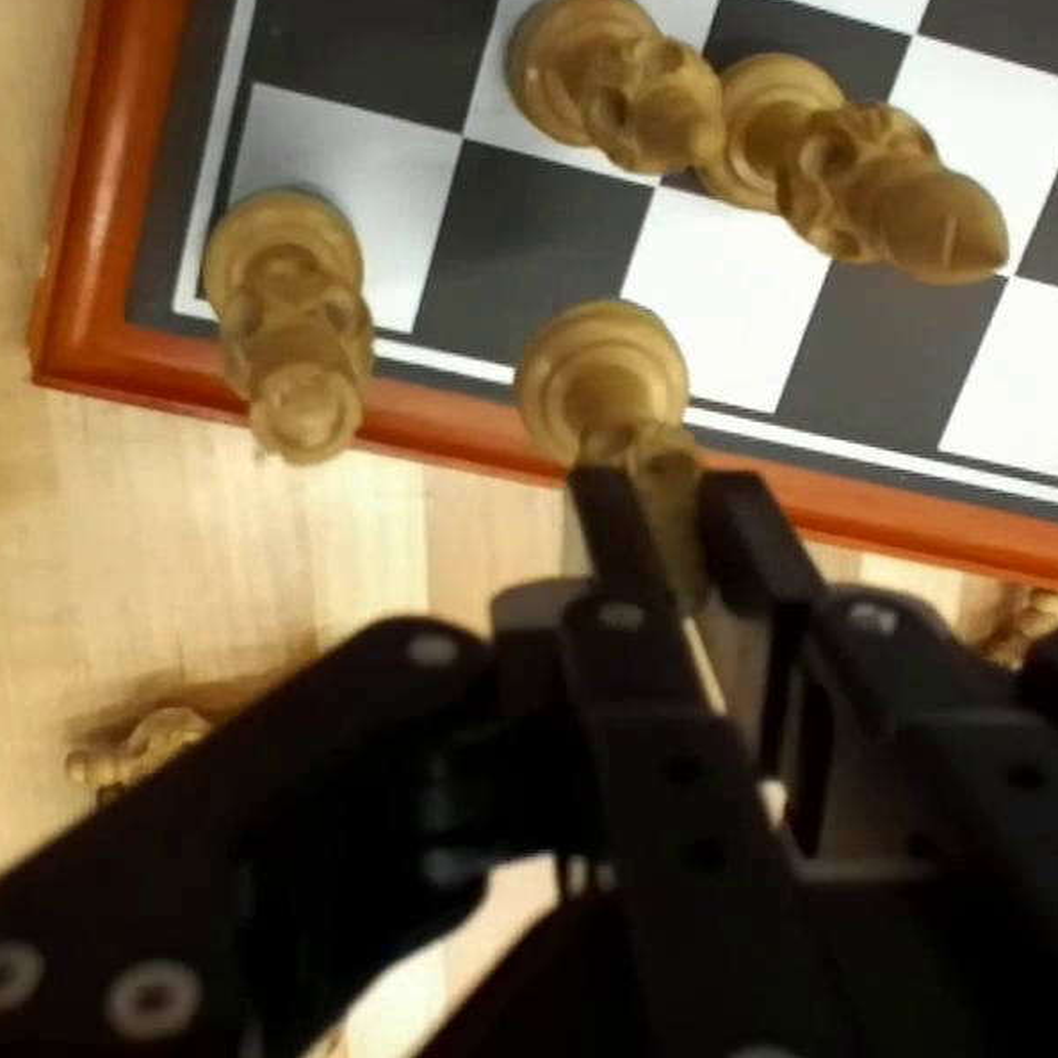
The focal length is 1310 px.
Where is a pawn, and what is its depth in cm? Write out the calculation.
Pixel: (284, 271)
Opposite edges: (221, 343), (367, 310)
Size in pixels = sqrt((367 - 221)^2 + (343 - 310)^2) = 150 px
Physical size: about 2.3 cm
Depth = focal length * physical size / size in pixels = 1310 * 2.3 / 150 = 20.1 cm
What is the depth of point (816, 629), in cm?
12.6
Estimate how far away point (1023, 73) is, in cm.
25.5
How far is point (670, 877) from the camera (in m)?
0.085
